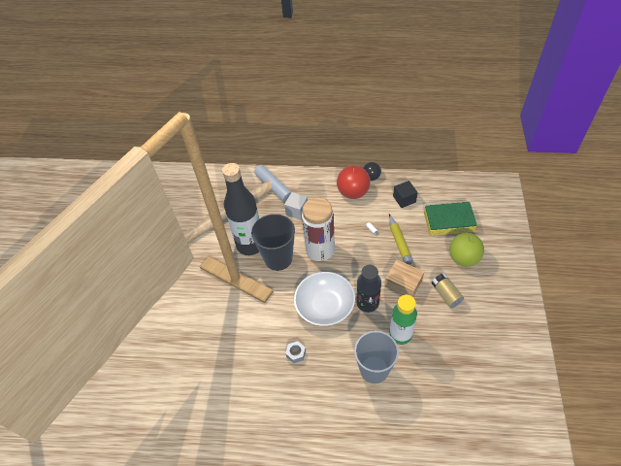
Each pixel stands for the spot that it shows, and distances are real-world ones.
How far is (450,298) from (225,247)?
1.411 ft

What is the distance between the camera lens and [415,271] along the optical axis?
103.6cm

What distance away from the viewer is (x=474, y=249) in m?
1.029

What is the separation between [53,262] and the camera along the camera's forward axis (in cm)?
63.0

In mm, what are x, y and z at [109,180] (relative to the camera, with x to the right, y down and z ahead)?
(-243, -64, 661)

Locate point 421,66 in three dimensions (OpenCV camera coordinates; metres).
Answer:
(0.550, -0.822, 2.627)

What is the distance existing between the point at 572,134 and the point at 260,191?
1.559m

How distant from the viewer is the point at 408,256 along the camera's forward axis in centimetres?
107.5

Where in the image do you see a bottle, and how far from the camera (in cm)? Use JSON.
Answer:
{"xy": [403, 319], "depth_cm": 91.2}

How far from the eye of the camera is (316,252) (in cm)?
107.1

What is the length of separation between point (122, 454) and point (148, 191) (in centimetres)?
47.0

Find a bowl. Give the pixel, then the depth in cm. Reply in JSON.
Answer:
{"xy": [324, 298], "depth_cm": 104.7}

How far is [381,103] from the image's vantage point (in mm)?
2485

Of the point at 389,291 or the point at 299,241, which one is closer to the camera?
the point at 389,291

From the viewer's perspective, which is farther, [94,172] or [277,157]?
[277,157]

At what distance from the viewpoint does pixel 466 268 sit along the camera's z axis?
3.519 ft

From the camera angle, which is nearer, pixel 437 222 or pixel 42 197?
pixel 437 222

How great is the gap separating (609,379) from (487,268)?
0.937m

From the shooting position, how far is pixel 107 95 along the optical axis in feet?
8.571

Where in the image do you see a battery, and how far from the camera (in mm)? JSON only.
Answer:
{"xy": [447, 290], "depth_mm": 1010}
